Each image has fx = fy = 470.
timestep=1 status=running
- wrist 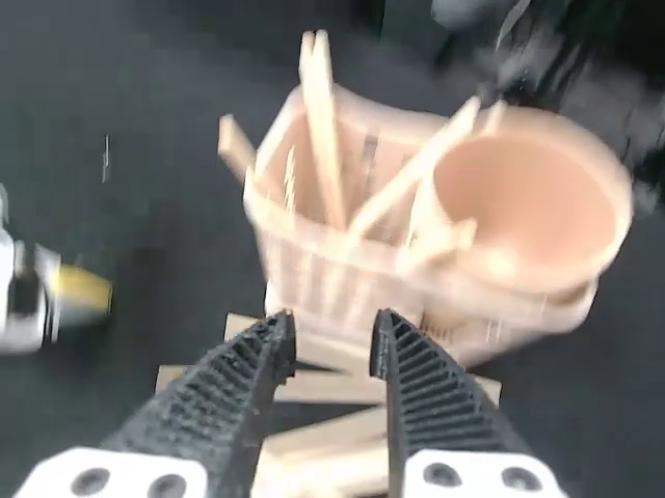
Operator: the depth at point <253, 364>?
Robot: 10.8 centimeters
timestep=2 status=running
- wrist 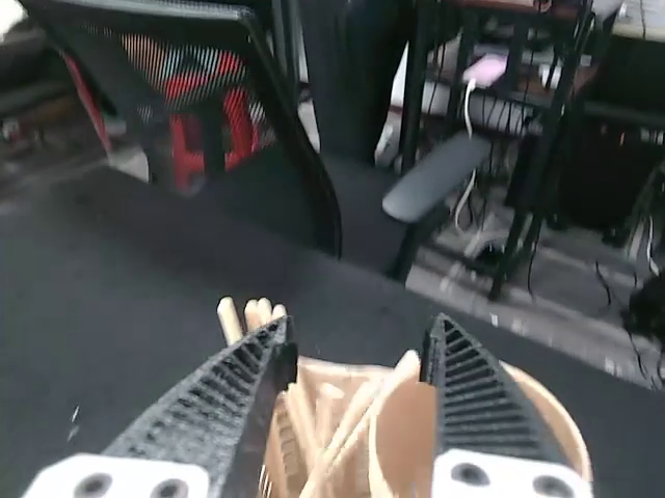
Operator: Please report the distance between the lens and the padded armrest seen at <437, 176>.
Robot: 71.6 centimeters
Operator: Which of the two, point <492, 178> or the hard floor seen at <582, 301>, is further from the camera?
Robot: Point <492, 178>
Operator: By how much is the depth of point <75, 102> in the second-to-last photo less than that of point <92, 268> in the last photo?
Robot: 8.4 centimeters
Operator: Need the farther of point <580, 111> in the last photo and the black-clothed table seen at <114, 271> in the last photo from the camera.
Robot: Point <580, 111> in the last photo
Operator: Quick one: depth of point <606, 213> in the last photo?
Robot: 151.8 centimeters
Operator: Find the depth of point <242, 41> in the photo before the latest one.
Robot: 45.0 centimeters
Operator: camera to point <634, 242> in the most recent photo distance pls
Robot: 147.7 centimeters
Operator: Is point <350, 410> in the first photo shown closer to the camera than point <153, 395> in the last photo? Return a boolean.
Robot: True
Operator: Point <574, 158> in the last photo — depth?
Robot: 143.4 centimeters
